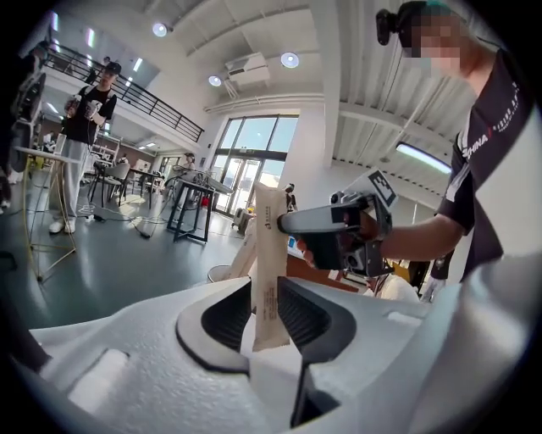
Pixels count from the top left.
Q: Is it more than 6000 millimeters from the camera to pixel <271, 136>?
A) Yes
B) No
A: B
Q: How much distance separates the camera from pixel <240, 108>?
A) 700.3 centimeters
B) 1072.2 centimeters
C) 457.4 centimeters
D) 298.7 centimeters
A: C
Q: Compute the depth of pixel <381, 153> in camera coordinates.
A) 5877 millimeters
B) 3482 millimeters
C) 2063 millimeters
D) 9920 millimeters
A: C
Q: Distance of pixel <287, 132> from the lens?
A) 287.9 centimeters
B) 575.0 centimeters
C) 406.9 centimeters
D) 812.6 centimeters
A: C
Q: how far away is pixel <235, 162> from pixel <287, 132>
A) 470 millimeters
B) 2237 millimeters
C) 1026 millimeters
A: B
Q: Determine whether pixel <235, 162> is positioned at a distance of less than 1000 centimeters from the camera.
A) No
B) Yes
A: B
